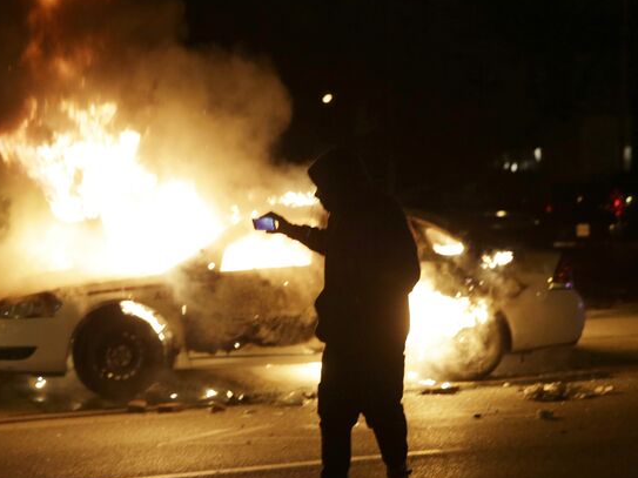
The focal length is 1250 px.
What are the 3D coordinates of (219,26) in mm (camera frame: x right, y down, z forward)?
(-2033, -4328, 25427)

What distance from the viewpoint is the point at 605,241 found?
1921 centimetres

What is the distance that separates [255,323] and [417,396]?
1.55 meters

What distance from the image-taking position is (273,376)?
10828 millimetres

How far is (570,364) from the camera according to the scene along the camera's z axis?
11.2 meters

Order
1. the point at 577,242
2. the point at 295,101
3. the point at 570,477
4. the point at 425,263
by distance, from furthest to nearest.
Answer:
the point at 295,101, the point at 577,242, the point at 425,263, the point at 570,477

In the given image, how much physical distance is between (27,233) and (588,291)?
7859 mm

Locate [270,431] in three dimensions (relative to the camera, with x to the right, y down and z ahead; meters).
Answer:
(-0.33, 1.33, 8.63)

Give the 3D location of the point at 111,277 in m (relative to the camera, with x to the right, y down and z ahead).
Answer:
(-1.73, 0.32, 10.36)

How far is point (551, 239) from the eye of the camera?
65.1ft

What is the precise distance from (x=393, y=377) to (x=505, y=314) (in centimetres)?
453

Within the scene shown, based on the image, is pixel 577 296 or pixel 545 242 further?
pixel 545 242

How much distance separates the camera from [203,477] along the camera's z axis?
24.0 feet

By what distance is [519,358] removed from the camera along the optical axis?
1165cm

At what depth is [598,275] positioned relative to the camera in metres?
18.7

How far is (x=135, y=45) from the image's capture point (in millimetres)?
15100

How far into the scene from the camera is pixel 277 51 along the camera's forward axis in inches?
1121

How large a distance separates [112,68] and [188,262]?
4951mm

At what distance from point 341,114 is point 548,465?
26060mm

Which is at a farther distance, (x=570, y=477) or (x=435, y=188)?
(x=435, y=188)

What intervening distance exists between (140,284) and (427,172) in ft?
100

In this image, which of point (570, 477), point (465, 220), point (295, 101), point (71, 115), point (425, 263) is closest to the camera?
point (570, 477)

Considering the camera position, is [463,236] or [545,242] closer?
[463,236]
